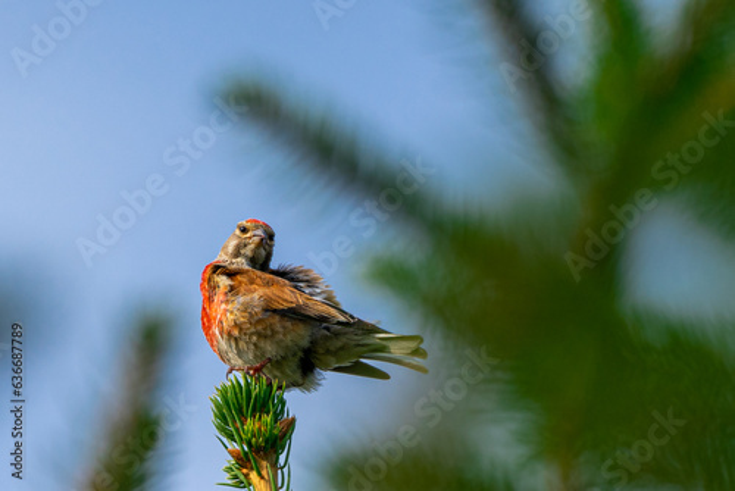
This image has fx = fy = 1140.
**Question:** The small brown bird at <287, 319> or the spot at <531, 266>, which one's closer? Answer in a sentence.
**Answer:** It's the spot at <531, 266>.

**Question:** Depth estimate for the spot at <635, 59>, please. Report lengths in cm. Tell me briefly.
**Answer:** About 28.4 centimetres from the camera.

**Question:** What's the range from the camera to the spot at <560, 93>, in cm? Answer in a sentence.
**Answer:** It's 29.4 centimetres away.

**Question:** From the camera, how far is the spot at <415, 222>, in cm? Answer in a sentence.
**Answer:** I'd say 29.0 centimetres.

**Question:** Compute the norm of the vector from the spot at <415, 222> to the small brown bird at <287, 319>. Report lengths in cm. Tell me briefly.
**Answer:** Around 27.3 centimetres, point to point.

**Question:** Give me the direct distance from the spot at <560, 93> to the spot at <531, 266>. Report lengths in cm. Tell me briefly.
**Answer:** Around 4.8 centimetres, point to point.

